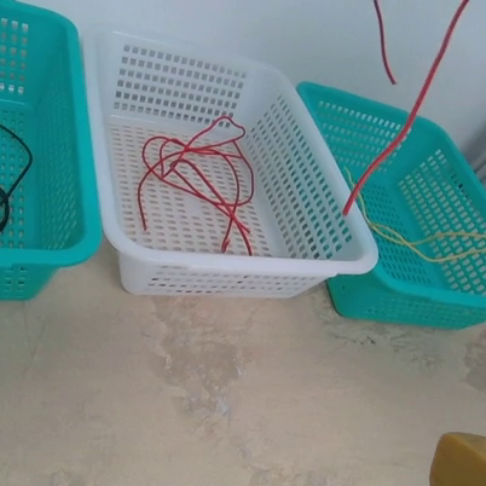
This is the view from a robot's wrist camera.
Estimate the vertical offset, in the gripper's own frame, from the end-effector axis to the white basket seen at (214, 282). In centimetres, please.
Down 12 cm
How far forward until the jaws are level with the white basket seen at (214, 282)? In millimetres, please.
325 mm
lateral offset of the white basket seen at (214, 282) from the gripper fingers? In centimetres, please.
Right 1 cm
